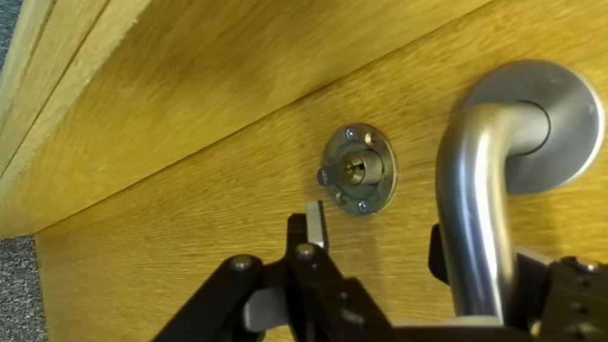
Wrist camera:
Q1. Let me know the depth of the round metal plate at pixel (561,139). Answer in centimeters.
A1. From the viewpoint of this photo, the round metal plate at pixel (561,139) is 14.4 cm away.

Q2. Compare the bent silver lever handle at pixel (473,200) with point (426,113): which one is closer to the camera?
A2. Comparing the bent silver lever handle at pixel (473,200) with point (426,113), the nearer to the camera is the bent silver lever handle at pixel (473,200).

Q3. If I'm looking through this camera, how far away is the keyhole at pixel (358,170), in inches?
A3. The keyhole at pixel (358,170) is at a depth of 7.7 in.

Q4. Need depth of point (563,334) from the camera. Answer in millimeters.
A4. In this image, the depth of point (563,334) is roughly 84 mm.

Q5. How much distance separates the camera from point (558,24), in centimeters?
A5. The distance from the camera to point (558,24) is 14.6 cm.

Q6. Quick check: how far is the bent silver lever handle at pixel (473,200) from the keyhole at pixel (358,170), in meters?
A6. The distance of the bent silver lever handle at pixel (473,200) from the keyhole at pixel (358,170) is about 0.084 m.

